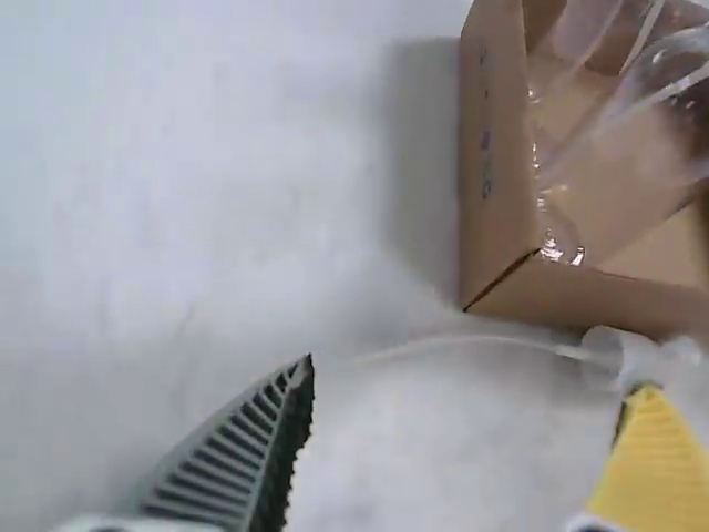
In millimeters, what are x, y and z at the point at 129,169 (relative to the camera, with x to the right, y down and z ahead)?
(-84, -37, 186)

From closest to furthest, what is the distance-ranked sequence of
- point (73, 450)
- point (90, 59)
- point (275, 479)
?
point (275, 479) < point (73, 450) < point (90, 59)

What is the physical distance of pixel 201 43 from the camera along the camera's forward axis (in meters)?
0.220

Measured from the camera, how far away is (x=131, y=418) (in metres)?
0.150

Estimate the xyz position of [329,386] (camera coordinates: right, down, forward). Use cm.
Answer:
(-0.9, 3.9, 16.7)

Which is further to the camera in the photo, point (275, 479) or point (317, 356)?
point (317, 356)

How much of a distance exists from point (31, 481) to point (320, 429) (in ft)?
0.270

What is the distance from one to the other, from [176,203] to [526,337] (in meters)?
0.141

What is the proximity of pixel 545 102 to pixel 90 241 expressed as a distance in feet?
0.682

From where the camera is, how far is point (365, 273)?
18.6cm

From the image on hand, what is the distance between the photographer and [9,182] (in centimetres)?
17.2

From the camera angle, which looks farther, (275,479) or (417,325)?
(417,325)

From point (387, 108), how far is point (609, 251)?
0.383 ft

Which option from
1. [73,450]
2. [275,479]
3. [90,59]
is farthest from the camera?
[90,59]

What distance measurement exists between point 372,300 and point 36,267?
0.113m

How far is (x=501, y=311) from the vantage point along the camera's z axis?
187 mm

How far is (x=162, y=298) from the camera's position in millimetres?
167

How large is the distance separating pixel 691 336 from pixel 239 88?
0.687ft

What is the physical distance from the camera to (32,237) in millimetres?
167

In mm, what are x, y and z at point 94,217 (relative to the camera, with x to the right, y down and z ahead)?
(-91, -17, 175)

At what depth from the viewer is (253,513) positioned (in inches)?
3.20

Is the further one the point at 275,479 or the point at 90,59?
the point at 90,59

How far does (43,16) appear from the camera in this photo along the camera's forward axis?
0.210 m
